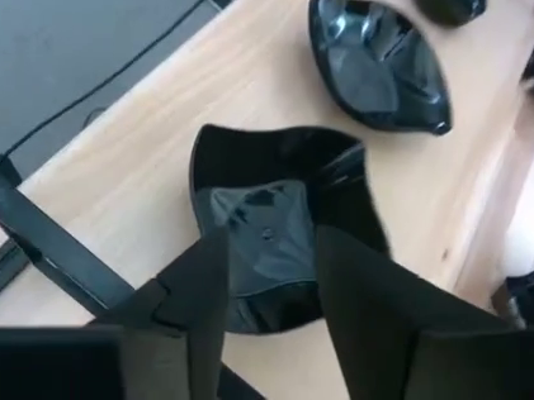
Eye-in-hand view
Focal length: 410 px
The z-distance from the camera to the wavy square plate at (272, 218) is 19 cm.
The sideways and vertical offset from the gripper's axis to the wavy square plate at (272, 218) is 1 cm right and 3 cm down.
